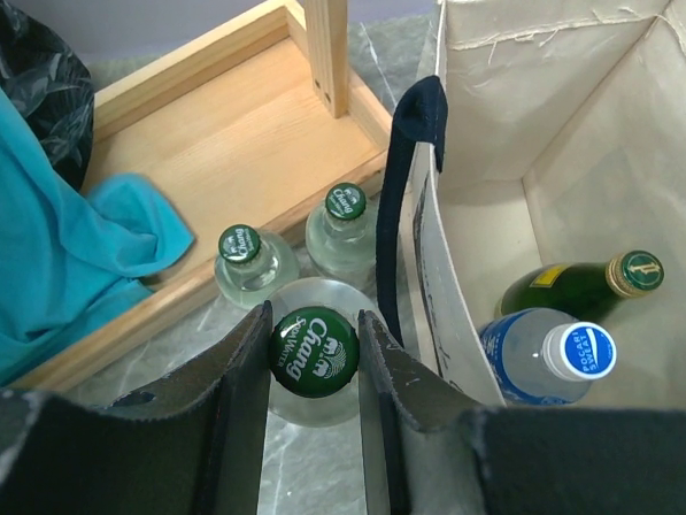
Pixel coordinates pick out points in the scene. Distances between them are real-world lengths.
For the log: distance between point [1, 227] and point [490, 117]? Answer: 40.9 centimetres
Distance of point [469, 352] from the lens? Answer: 20.2 centimetres
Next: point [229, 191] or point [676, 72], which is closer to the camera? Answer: point [676, 72]
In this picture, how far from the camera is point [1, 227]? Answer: 37.8 centimetres
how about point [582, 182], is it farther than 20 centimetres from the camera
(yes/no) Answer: yes
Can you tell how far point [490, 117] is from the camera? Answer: 32.4 centimetres
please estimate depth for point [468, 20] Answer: 24.6 centimetres
